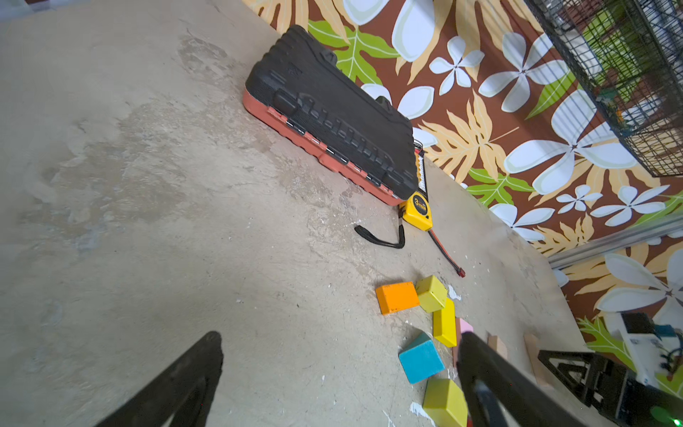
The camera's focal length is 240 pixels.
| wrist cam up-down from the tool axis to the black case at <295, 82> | Up 87mm. |
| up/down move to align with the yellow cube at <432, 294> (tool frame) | Down 136mm. |
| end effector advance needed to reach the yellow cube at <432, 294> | 164mm. |
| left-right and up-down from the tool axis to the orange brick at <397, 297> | Right 70mm, down 126mm. |
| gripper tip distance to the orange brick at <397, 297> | 207mm. |
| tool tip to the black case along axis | 270mm. |
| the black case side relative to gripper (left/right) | Left. |
